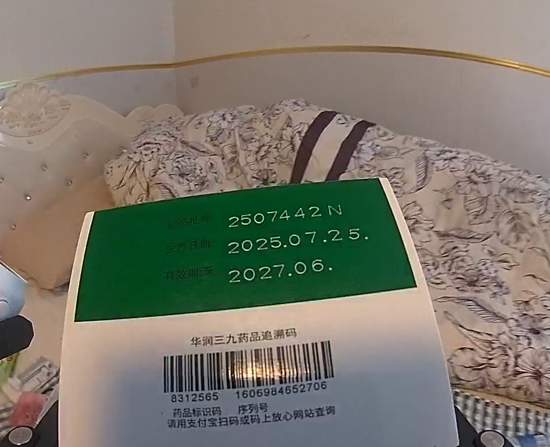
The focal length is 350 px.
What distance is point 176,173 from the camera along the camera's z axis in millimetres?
885

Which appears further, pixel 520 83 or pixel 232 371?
pixel 520 83

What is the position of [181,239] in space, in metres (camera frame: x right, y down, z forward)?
(-0.024, 0.004, 0.087)

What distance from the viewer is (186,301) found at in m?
0.077

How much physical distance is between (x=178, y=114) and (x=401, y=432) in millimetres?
1779

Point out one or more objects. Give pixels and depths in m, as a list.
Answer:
- green-and-white medicine box (252,328): 0.074 m
- bed (543,282): 0.526 m

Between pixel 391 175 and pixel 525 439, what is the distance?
63.4 centimetres

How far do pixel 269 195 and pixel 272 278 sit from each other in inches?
0.97

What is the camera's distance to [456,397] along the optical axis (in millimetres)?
443

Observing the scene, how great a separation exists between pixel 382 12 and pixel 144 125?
1103 millimetres

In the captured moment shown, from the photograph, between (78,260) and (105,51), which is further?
(105,51)

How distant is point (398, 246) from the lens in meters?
0.086

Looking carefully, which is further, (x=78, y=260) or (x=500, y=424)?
(x=500, y=424)

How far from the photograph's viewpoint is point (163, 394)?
2.58 inches

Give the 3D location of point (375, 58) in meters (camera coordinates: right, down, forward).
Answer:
(0.372, -0.617, 1.171)

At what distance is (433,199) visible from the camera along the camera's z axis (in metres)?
0.758

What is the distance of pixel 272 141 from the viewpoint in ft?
3.037

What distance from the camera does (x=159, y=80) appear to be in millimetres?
1609
